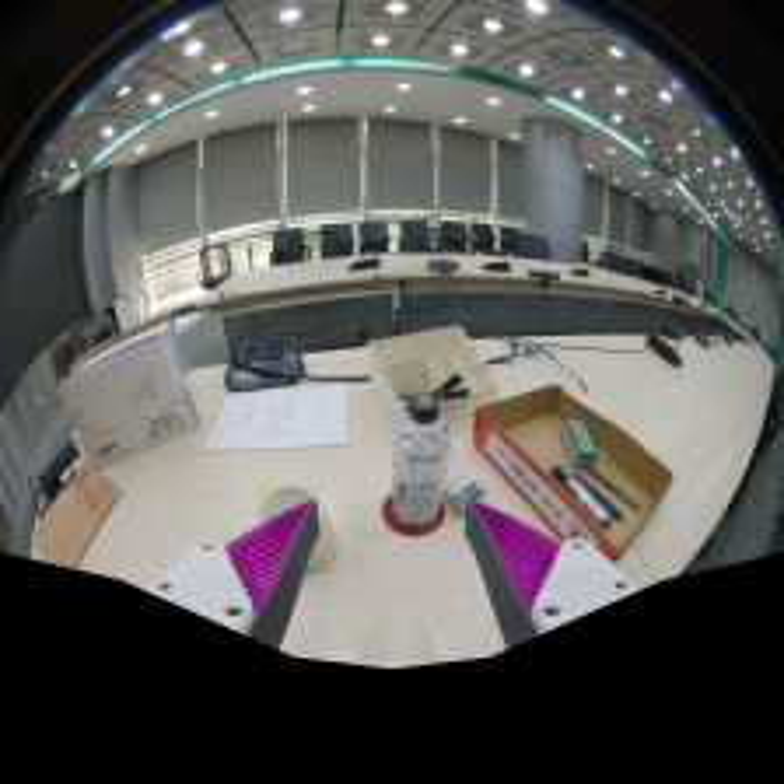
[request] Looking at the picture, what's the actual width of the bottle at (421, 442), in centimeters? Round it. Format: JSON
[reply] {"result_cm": 6}
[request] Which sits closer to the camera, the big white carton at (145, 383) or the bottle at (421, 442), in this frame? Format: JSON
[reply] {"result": "bottle"}
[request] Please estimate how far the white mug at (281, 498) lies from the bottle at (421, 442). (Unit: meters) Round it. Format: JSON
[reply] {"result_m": 0.19}
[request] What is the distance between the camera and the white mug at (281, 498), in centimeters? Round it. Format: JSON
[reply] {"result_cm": 34}
